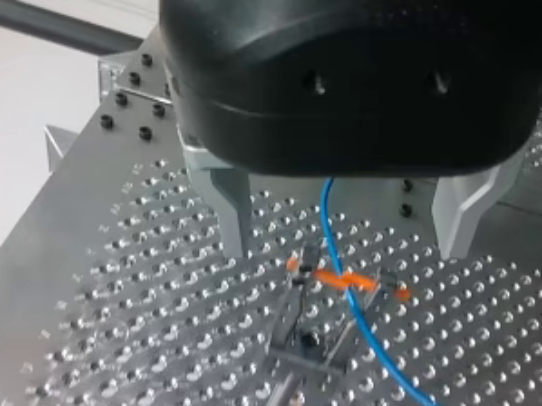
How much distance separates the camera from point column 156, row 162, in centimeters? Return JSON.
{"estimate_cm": 41.7}

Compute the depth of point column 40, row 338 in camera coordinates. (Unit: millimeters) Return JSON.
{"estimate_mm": 308}

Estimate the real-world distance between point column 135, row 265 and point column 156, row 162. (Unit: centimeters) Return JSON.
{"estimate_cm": 9.6}

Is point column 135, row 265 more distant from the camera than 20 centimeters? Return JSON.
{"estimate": true}

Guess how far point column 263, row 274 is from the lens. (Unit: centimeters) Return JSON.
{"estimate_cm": 36.7}

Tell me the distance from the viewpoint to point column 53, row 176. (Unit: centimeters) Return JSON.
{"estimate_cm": 38.7}

